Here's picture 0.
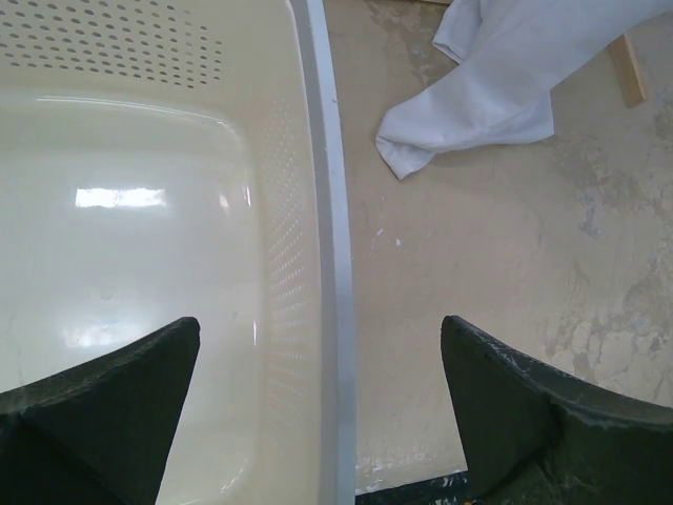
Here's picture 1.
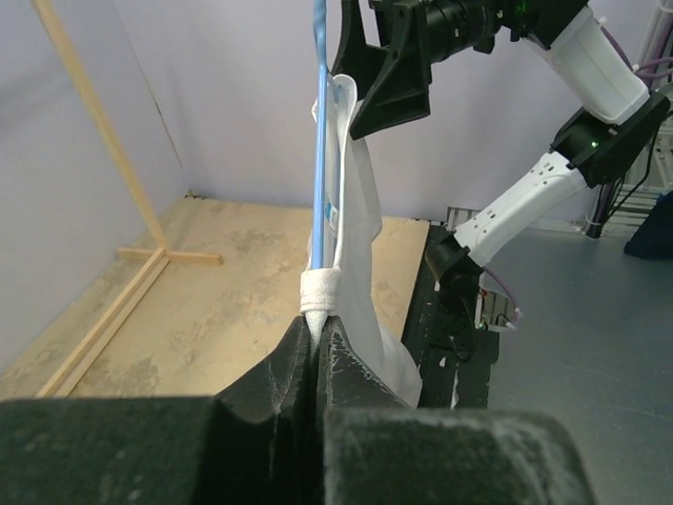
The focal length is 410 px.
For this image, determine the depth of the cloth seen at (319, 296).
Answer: 137 millimetres
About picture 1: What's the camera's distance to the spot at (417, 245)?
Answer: 902 millimetres
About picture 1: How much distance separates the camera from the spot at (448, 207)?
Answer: 970 millimetres
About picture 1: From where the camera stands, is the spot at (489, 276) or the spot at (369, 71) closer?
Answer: the spot at (369, 71)
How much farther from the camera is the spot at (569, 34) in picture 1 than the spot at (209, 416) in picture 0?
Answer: 101 millimetres
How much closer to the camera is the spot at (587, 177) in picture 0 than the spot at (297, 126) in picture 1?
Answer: 426 millimetres
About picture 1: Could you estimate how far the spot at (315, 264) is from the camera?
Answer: 148 millimetres
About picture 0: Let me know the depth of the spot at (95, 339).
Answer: 318 millimetres
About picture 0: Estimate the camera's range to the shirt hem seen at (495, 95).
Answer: 365 millimetres
